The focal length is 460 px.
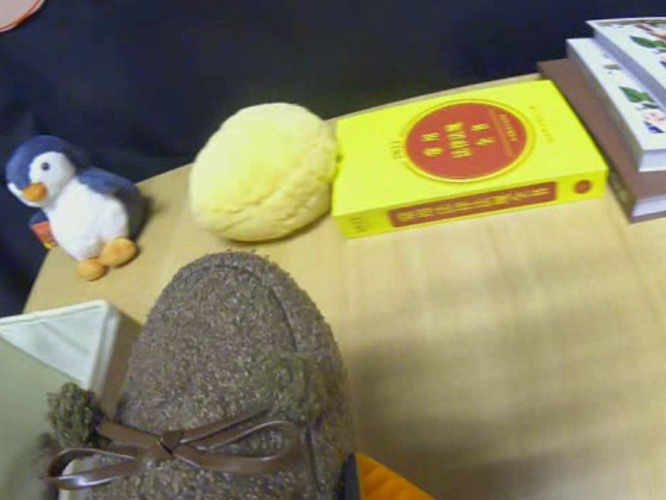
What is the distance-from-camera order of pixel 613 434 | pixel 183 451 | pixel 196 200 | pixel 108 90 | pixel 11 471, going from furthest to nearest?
pixel 108 90 > pixel 196 200 > pixel 11 471 > pixel 613 434 > pixel 183 451

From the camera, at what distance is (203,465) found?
109mm

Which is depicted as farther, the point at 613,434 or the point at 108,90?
the point at 108,90

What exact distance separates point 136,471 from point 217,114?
2.369 feet

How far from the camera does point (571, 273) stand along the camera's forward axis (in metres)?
0.355

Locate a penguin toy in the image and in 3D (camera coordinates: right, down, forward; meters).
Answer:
(77,203), at (-0.334, -0.074, 0.536)

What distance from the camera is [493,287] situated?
0.375 metres

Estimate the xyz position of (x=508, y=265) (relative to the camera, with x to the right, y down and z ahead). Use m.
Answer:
(0.154, 0.014, 0.384)

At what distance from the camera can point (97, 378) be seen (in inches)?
9.48

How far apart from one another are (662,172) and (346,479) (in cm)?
40.4

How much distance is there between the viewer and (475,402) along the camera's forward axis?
31.4 centimetres

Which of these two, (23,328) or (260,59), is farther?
(260,59)

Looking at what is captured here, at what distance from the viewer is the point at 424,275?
409 mm

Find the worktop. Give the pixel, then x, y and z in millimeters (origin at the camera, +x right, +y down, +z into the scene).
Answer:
(652, 355), at (243, 87, 280)

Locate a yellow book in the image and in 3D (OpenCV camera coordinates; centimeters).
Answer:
(465, 154), at (13.1, -11.0, 43.8)

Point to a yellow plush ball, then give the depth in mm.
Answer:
(262, 170), 430 mm

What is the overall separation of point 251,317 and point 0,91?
948 millimetres

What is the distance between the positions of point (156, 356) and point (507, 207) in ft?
1.188

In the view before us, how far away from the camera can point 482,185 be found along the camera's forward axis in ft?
1.324

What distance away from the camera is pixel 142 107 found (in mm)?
734

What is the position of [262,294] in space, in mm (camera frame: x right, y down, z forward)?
(-26, 19, 168)
